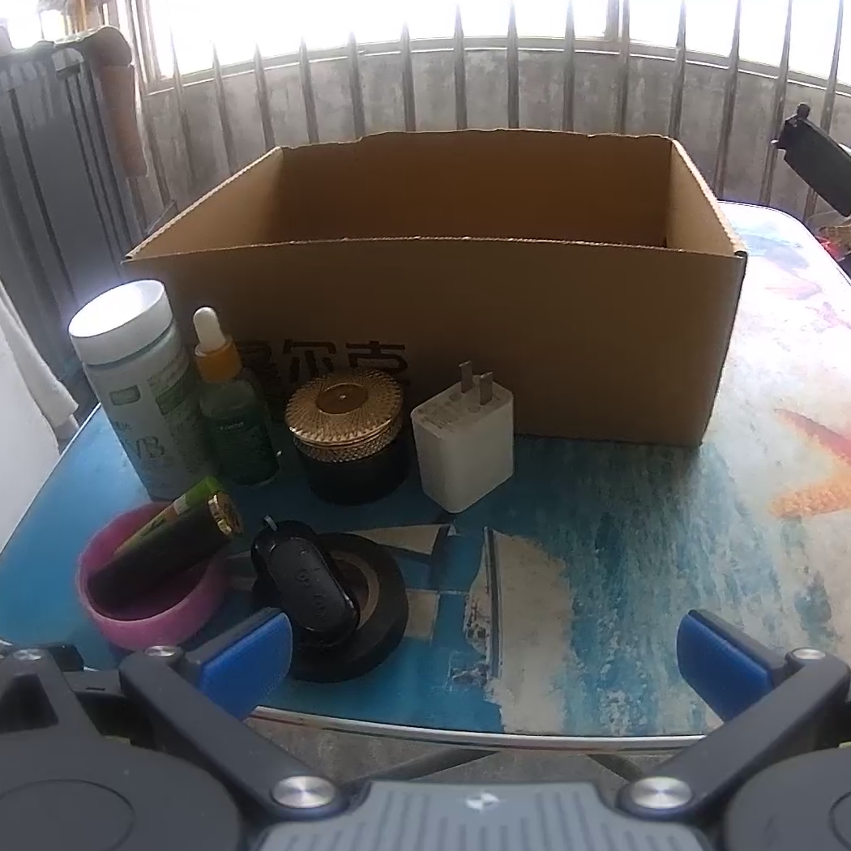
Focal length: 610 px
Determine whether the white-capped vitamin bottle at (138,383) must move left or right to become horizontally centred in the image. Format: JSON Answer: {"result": "right"}
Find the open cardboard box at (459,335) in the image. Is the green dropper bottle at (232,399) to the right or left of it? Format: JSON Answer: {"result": "left"}
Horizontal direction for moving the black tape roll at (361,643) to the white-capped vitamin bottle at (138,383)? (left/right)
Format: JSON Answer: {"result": "left"}
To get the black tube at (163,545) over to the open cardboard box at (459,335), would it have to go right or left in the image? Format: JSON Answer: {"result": "right"}
